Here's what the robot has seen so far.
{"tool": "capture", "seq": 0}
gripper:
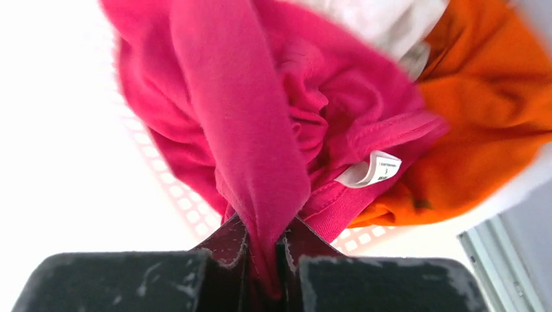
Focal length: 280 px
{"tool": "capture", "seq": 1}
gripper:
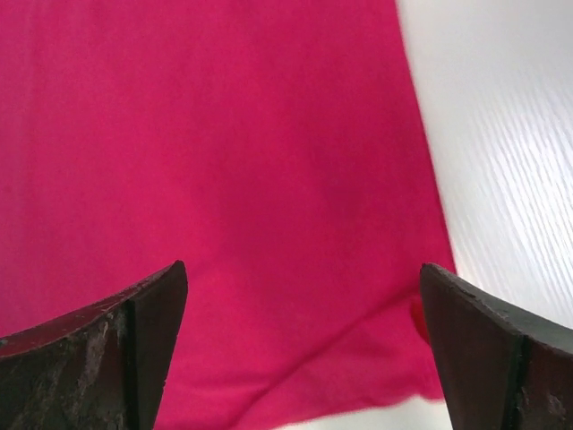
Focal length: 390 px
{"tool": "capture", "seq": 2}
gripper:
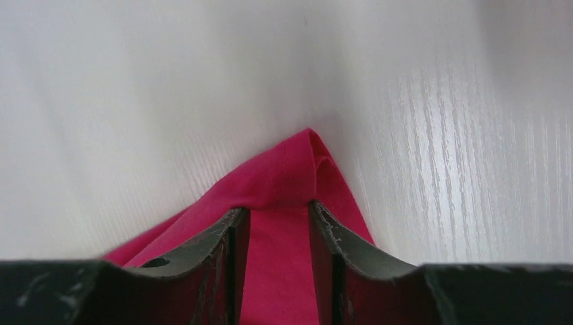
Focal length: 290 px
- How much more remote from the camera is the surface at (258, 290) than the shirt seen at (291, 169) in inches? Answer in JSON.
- {"answer_in": 1.4}
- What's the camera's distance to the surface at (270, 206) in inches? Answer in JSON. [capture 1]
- {"answer_in": 10.7}
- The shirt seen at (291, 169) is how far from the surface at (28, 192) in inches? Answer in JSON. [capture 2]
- {"answer_in": 8.2}
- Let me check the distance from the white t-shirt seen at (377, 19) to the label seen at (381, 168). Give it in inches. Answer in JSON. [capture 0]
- {"answer_in": 3.7}
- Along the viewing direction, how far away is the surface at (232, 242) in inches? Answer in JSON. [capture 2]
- {"answer_in": 3.6}
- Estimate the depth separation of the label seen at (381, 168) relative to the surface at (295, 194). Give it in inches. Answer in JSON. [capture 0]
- {"answer_in": 1.7}
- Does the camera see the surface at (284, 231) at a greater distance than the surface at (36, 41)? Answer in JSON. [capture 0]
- {"answer": false}
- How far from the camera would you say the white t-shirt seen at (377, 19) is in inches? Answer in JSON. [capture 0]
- {"answer_in": 6.8}
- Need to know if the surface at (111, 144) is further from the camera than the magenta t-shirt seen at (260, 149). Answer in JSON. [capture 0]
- {"answer": true}
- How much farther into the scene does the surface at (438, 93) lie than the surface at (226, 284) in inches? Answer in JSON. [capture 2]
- {"answer_in": 2.3}
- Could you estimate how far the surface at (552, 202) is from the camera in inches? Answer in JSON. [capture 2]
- {"answer_in": 5.3}
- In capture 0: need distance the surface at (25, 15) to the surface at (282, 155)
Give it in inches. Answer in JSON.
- {"answer_in": 12.7}
